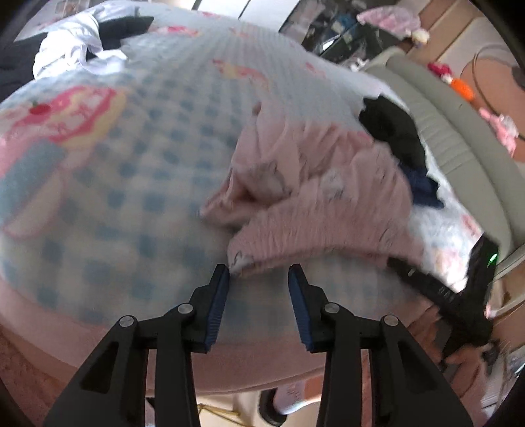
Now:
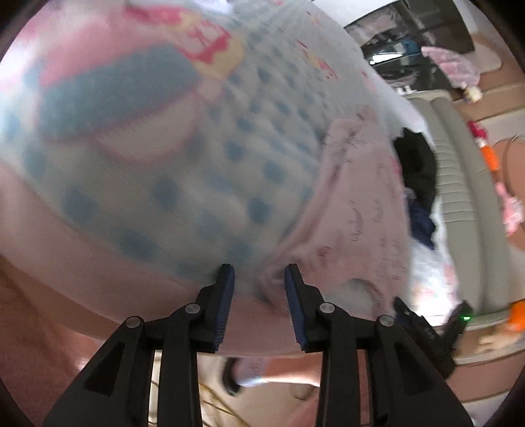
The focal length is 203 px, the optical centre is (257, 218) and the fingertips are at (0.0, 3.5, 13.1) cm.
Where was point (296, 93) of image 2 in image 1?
[195, 113]
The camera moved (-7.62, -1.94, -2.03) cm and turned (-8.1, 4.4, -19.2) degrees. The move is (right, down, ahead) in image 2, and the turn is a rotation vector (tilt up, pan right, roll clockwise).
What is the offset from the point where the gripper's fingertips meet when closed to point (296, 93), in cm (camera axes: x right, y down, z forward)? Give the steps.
Same point in image 1: (195, 113)
Lens distortion: too large to triangulate
Depth ≈ 18.9 cm
Right of the camera ≈ 4.3 cm
Down from the camera ≈ -13.7 cm
From the fingertips = (right, down, depth) - fingertips = (4.3, -13.7, 18.9) - (0.0, 3.5, 13.1) = (4.3, -17.2, 5.8) cm
If I closed now, would that point be between the fingertips? no
